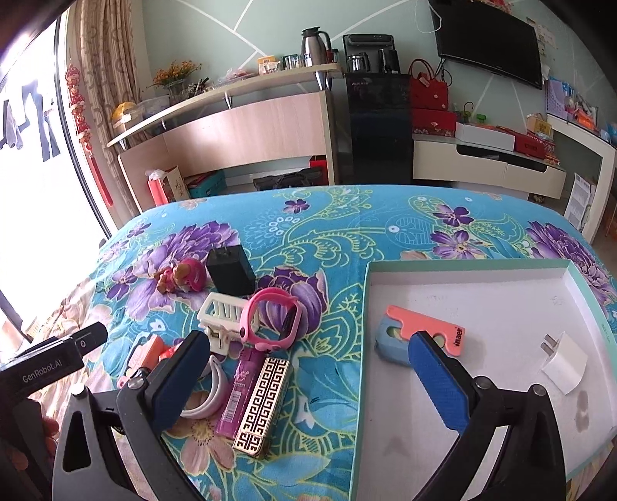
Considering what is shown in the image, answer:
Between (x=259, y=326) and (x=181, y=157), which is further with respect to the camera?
(x=181, y=157)

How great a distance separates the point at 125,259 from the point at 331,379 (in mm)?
413

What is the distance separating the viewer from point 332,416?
0.469 ft

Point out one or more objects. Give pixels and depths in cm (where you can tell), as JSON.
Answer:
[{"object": "white plug", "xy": [563, 362]}, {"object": "pink watch", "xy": [270, 320], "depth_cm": 22.4}, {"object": "white clip", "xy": [223, 312], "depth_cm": 20.1}, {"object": "gold-patterned lighter", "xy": [262, 404], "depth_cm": 14.4}, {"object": "purple lighter", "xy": [239, 385], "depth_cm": 16.2}, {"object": "white band", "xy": [212, 398]}]

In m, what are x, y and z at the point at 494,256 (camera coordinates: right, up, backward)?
(0.239, 0.012, -0.232)

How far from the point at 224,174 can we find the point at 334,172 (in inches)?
42.45

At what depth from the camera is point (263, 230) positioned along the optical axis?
33.5cm

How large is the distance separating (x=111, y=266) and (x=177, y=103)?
153.8 cm

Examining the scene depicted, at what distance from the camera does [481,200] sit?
1.047 ft

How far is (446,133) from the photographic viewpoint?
108.8 cm

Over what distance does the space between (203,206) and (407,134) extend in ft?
3.50

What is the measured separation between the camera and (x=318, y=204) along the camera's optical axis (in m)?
0.37

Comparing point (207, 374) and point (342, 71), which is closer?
point (207, 374)

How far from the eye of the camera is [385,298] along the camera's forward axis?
217 mm

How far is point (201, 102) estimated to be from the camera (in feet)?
3.46

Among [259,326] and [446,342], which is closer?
[446,342]

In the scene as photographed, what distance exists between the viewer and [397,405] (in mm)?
139

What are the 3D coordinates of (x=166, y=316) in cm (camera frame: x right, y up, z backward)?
(-16.3, -6.0, -23.5)
